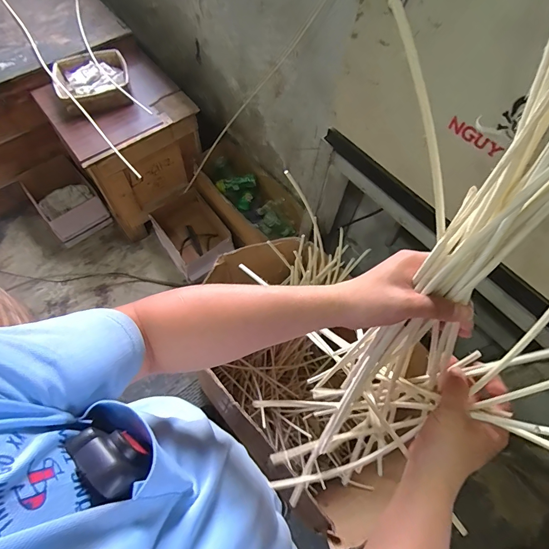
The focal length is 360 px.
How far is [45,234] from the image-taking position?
1.659 metres

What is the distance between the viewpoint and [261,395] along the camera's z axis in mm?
1257

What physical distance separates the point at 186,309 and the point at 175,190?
51.25 inches

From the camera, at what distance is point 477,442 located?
0.382m

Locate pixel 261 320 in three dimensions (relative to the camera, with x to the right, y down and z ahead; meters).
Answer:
(-0.015, 0.049, 0.389)

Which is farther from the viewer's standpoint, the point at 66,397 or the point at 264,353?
the point at 264,353

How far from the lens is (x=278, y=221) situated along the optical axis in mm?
1350

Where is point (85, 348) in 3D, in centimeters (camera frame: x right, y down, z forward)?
(-15.3, 5.9, 28.5)

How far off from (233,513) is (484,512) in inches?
46.92

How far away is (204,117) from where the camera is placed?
168.8 centimetres

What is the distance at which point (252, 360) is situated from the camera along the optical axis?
3.987ft

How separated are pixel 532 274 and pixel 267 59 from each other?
3.155ft

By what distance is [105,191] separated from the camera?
4.354ft

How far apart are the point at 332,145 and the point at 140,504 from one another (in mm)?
703

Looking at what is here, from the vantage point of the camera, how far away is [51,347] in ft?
0.864

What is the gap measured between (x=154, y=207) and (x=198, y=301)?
4.249ft

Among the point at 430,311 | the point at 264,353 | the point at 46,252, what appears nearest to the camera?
the point at 430,311

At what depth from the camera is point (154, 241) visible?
1697 mm

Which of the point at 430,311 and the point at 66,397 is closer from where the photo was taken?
the point at 66,397

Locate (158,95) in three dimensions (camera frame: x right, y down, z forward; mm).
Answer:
(-456, -700, 1348)

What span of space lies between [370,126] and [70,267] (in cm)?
147.9

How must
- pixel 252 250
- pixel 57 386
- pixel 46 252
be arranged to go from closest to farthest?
pixel 57 386
pixel 252 250
pixel 46 252

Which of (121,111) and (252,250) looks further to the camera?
(121,111)
